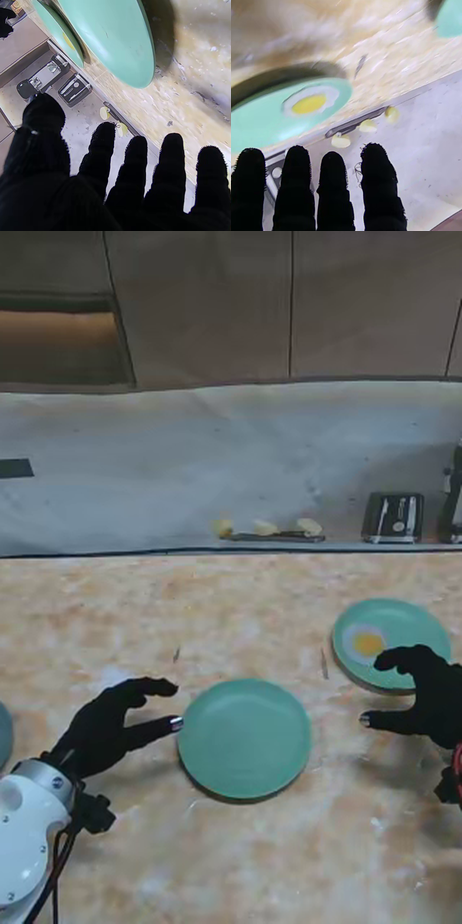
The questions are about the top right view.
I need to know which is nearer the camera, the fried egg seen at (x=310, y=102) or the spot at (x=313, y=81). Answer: It looks like the spot at (x=313, y=81) is nearer.
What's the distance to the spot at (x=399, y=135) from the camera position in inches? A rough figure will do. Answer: The depth is 22 in.
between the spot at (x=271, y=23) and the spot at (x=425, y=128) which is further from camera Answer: The spot at (x=425, y=128) is the more distant one.
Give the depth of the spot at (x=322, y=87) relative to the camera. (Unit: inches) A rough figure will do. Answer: Approximately 9 in.
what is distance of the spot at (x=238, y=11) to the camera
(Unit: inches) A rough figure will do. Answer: Looks like 5 in.
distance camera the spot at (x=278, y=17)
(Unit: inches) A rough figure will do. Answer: 5 in, roughly.
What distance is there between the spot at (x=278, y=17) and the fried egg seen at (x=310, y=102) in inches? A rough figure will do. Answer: I'd say 5 in.
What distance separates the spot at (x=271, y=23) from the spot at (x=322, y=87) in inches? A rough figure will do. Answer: My estimate is 4 in.
